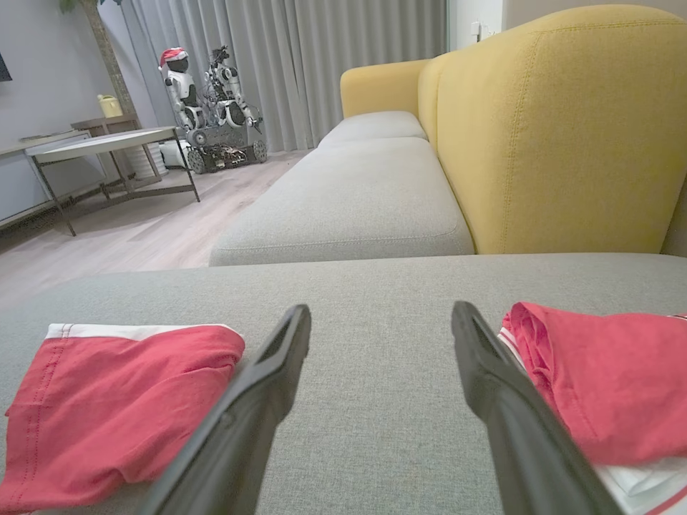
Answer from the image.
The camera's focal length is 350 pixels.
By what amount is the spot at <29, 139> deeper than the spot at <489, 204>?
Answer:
by 165.8 centimeters
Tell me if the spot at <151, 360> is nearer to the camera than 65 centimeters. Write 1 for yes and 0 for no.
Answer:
1
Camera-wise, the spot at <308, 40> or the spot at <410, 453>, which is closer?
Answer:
That's the spot at <410, 453>.
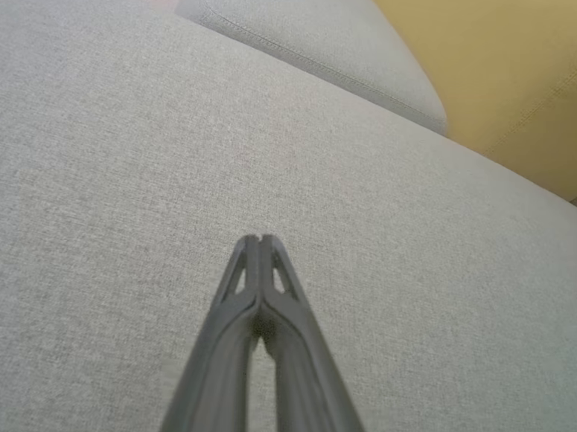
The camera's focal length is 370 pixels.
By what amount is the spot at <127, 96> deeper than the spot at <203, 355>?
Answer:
by 18.7 centimeters
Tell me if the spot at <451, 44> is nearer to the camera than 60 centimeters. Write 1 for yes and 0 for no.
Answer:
0
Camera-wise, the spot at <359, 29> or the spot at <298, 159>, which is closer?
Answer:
That's the spot at <298, 159>.
